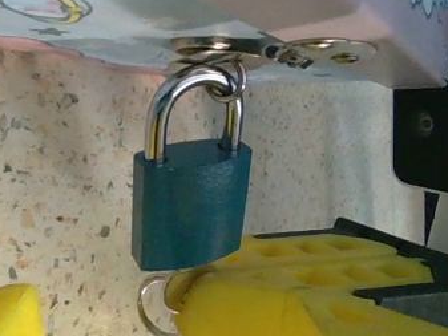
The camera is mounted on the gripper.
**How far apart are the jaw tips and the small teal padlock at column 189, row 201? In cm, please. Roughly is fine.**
2 cm in a straight line.

